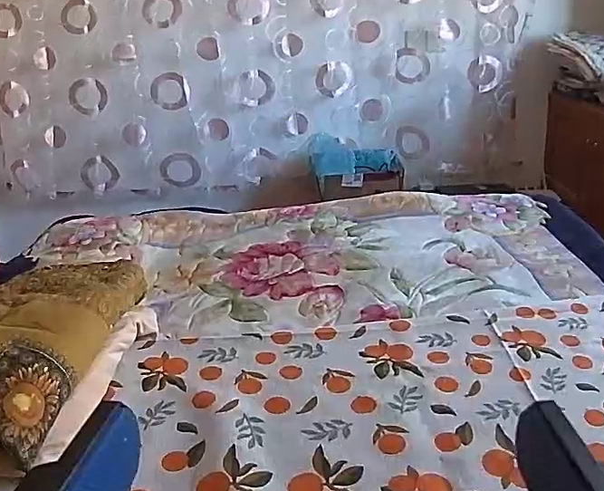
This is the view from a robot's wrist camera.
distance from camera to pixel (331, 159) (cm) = 201.6
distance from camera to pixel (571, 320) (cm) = 48.3
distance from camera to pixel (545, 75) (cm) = 204.6
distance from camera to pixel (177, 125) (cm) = 198.6
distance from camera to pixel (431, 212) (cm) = 141.2
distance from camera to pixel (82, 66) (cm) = 184.9
